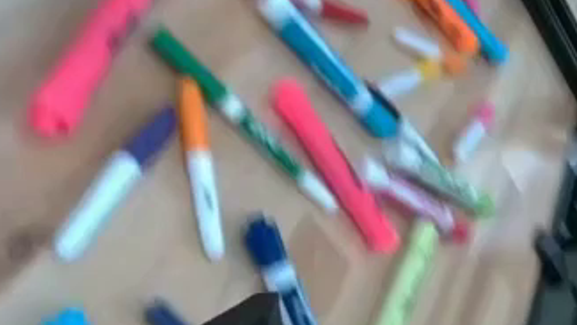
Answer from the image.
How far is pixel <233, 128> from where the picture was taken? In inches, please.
12.8

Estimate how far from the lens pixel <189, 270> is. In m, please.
0.283

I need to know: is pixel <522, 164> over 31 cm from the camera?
Yes

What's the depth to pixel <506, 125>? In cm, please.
53.6

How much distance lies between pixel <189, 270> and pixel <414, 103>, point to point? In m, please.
0.239

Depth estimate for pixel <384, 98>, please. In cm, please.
39.9

